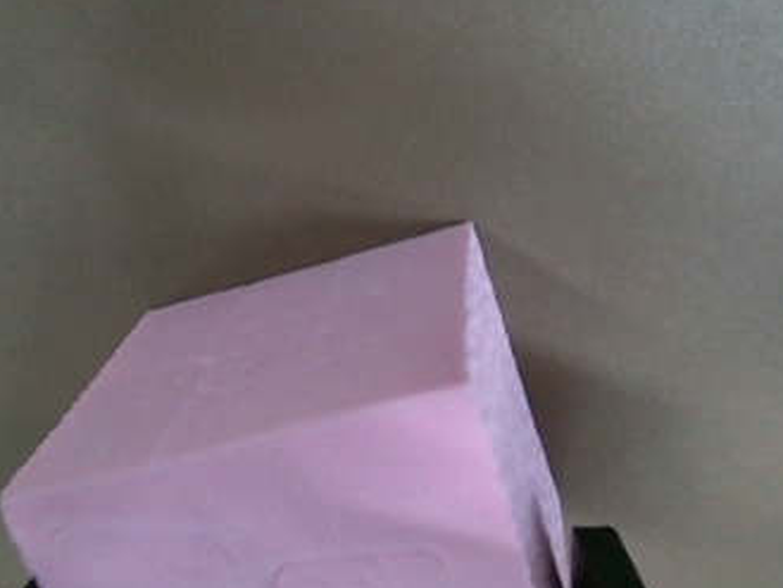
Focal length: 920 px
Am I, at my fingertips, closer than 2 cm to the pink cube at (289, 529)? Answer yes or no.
no
